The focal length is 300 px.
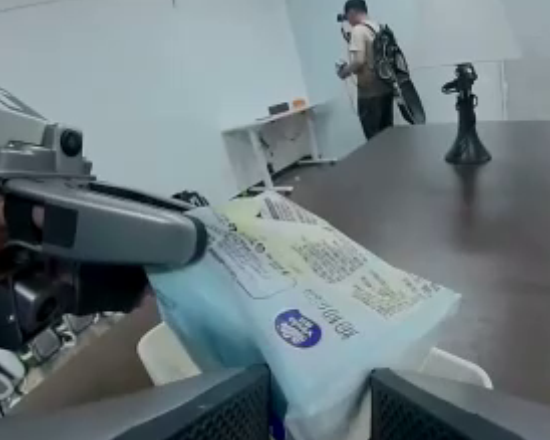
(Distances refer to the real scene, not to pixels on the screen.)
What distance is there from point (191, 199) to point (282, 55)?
81.01 inches

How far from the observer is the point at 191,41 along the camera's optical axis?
2.557 metres

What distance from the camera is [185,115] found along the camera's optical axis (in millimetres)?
2632

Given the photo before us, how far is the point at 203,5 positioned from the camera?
2.573 metres

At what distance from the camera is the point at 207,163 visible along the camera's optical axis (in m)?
2.860

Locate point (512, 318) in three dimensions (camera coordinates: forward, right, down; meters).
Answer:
(0.202, 0.198, 0.085)

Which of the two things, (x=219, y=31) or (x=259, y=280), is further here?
(x=219, y=31)

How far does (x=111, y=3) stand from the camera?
6.629ft

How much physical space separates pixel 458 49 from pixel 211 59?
2.792 m

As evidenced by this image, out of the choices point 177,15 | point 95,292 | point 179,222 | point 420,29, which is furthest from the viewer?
point 177,15

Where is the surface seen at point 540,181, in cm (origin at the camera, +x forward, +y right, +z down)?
(38.1, 43.1, -6.4)

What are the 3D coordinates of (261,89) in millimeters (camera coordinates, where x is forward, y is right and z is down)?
(3175, -166, -1423)

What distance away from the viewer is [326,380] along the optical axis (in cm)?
9.5

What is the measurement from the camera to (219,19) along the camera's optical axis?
8.886ft

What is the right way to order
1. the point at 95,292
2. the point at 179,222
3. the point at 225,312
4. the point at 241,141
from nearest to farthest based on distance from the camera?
1. the point at 225,312
2. the point at 179,222
3. the point at 95,292
4. the point at 241,141

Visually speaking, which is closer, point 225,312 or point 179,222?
point 225,312

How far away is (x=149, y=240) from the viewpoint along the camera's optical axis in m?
0.139

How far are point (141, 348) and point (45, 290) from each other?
8.5cm

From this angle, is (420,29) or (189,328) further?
(420,29)

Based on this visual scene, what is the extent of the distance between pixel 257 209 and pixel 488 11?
1.775 feet

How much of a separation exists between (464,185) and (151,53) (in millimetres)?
2686

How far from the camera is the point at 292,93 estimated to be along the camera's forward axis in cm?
348.1
